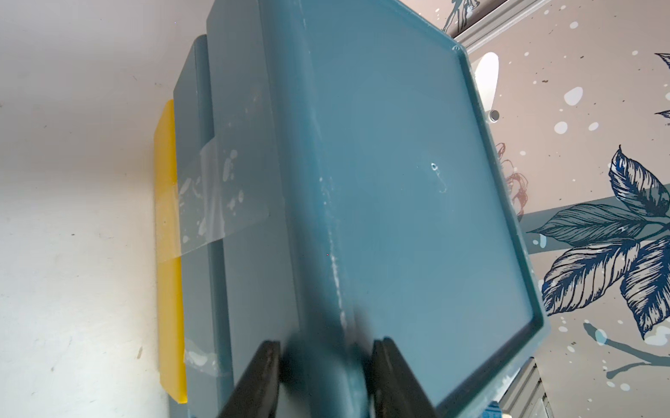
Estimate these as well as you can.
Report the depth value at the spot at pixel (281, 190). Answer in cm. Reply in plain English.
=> In this image, the depth of the spot at pixel (281, 190) is roughly 9.3 centimetres.
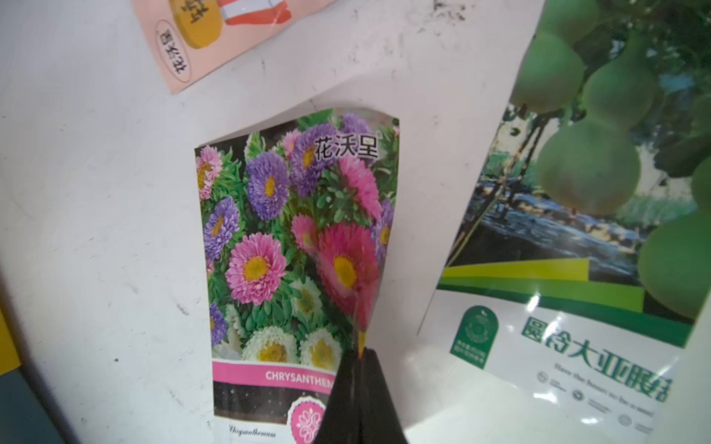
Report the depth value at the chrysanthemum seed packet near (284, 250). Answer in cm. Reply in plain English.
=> In this image, the depth of the chrysanthemum seed packet near (284, 250) is roughly 11.1 centimetres.
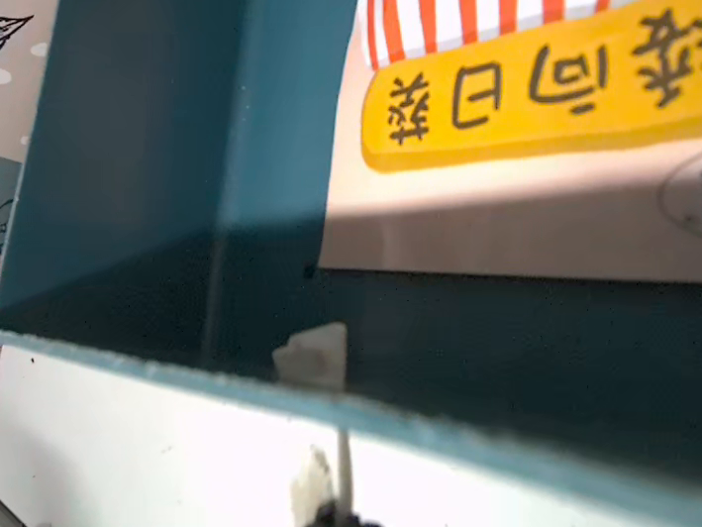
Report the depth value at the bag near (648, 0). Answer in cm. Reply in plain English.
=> In this image, the depth of the bag near (648, 0) is roughly 10.1 centimetres.
